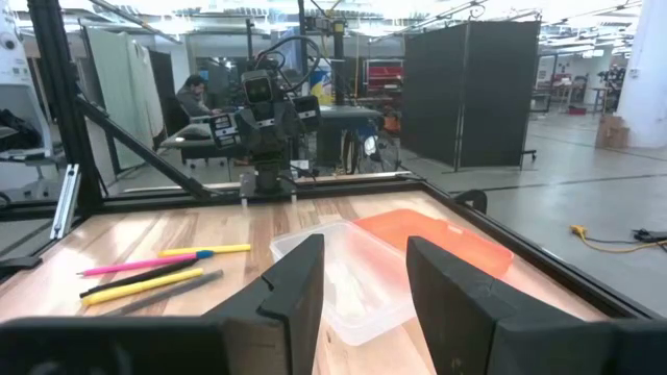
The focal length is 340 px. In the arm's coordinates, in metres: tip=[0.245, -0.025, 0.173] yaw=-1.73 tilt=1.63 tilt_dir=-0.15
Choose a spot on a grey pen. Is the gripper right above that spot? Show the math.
Grey pen: at (179, 290)
Spot straight below the gripper: below the picture
Offset right in the picture ≈ -0.204 m
Offset up in the picture ≈ 0.272 m
Picture right, in the arm's axes = (cos(yaw), sin(yaw)) = (cos(-1.73), sin(-1.73)) = (-0.159, -0.987)
Picture up, in the arm's axes = (-sin(yaw), cos(yaw)) = (0.987, -0.159)
Move = offset right × picture right + offset up × picture up = -0.204 × (-0.159, -0.987) + 0.272 × (0.987, -0.159) = (0.301, 0.158) m
Goal = tip + move = (0.245, -0.025) + (0.301, 0.158) = (0.546, 0.133) m
Distance to move = √(0.301² + 0.158²) = 0.340 m
Lined up (within 0.02 m)? 0.340 ≥ 0.02, so no
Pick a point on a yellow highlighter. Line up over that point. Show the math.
Yellow highlighter: at (123, 291)
Spot straight below the gripper: below the picture
Offset right in the picture ≈ -0.270 m
Offset up in the picture ≈ 0.262 m
Picture right, in the arm's axes = (cos(yaw), sin(yaw)) = (cos(-1.73), sin(-1.73)) = (-0.159, -0.987)
Picture up, in the arm's axes = (-sin(yaw), cos(yaw)) = (0.987, -0.159)
Move = offset right × picture right + offset up × picture up = -0.270 × (-0.159, -0.987) + 0.262 × (0.987, -0.159) = (0.302, 0.225) m
Goal = tip + move = (0.245, -0.025) + (0.302, 0.225) = (0.547, 0.200) m
Distance to move = √(0.302² + 0.225²) = 0.377 m
Lined up before moving (within 0.02 m)? 0.377 ≥ 0.02, so no
